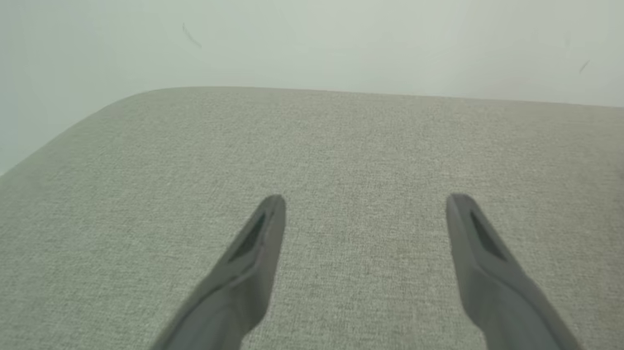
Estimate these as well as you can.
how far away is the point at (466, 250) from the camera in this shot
8.7 centimeters.
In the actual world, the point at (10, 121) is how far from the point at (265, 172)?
69.6 centimeters.
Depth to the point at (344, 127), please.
36.7 centimeters.
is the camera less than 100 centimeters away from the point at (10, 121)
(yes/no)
Yes.
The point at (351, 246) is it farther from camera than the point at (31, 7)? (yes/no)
No.
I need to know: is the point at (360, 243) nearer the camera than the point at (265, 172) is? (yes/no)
Yes.
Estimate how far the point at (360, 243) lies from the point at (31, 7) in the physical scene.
69.1 centimeters.
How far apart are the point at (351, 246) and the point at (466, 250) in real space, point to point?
15.1 centimeters.
